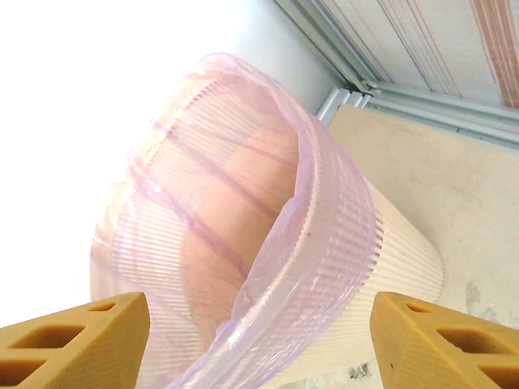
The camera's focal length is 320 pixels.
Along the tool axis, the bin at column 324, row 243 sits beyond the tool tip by 2 inches.
